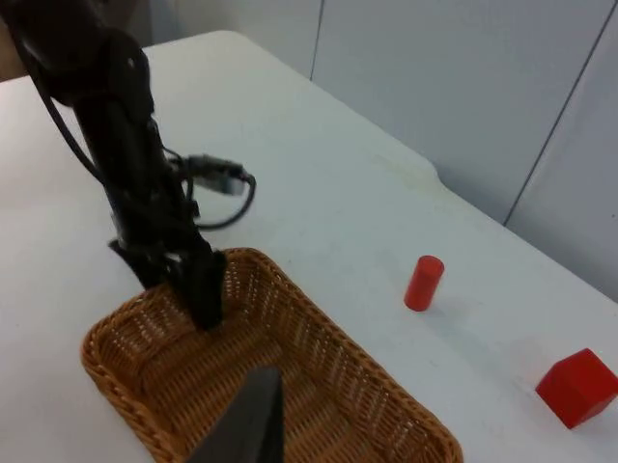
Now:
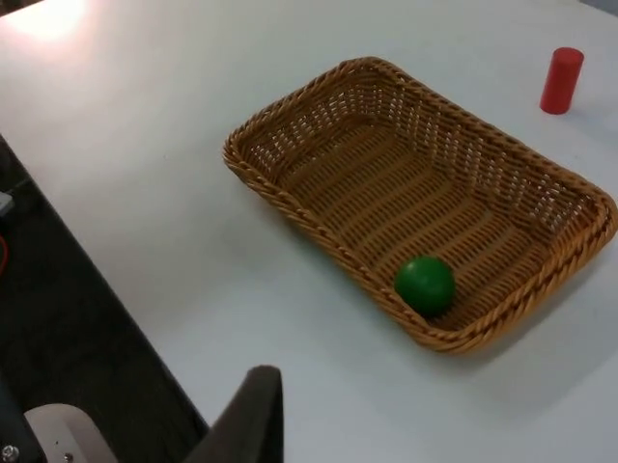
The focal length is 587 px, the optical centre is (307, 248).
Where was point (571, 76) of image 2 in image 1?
[431, 286]
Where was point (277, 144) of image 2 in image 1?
[144, 332]
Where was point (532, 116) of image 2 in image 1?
[395, 310]
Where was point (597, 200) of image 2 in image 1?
[445, 444]
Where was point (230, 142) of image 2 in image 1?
[91, 338]
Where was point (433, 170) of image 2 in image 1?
[300, 372]
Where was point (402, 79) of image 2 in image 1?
[278, 277]
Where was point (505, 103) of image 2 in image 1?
[373, 295]
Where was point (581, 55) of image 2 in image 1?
[442, 266]
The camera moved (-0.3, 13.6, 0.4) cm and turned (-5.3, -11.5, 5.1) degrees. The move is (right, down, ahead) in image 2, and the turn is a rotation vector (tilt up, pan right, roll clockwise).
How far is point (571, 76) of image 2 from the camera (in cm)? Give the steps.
In image 1: (431, 286)
Lens distortion: small
Corrected for the turn = (431, 286) rotated by (5.3, 11.5, -5.1) degrees = (562, 215)
Parallax in y = 215 − 76 = 139 px
Pixels from centre = 215 − 248 = -33 px
Depth = (focal length × move down − pixels from centre × move ahead) ÷ parallax = (587 × 13.6 − (-33) × 0.4) ÷ 139 = (7983.2 − (-13.2)) ÷ 139 = 7996.4 ÷ 139 = 57.5 cm
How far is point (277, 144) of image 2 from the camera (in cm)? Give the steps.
In image 1: (144, 332)
Lens distortion: small
Corrected for the turn = (144, 332) rotated by (5.3, 11.5, -5.1) degrees = (272, 284)
Parallax in y = 284 − 144 = 140 px
Pixels from centre = 284 − 248 = 36 px
Depth = (focal length × move down − pixels from centre × move ahead) ÷ parallax = (587 × 13.6 − 36 × 0.4) ÷ 140 = (7983.2 − 14.4) ÷ 140 = 7968.8 ÷ 140 = 56.9 cm
